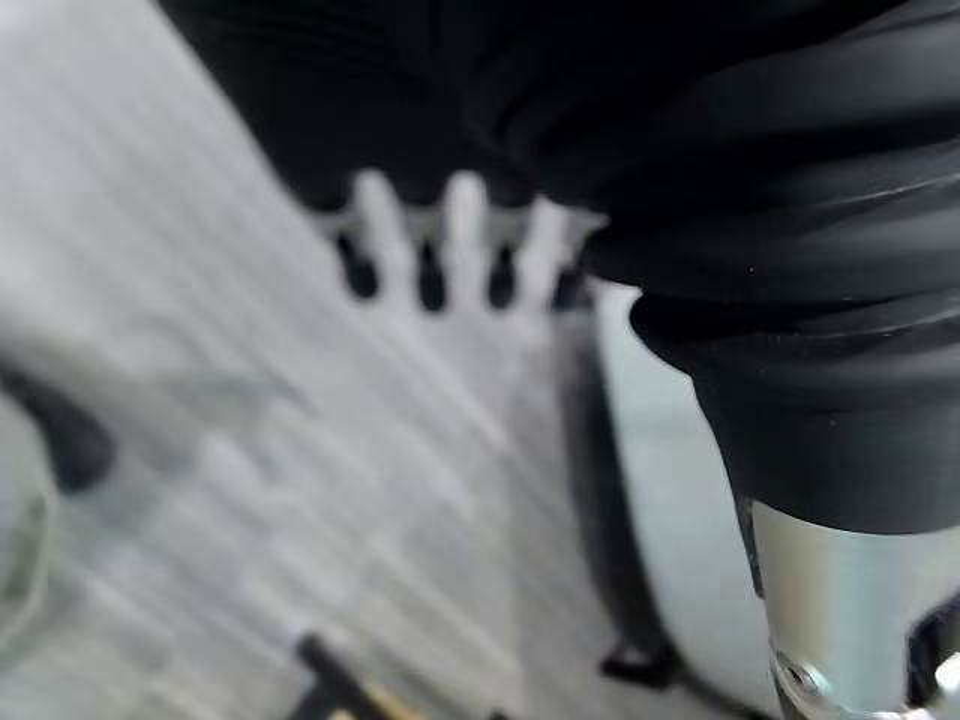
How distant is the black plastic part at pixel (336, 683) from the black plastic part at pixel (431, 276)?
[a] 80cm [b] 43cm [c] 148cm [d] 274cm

[b] 43cm

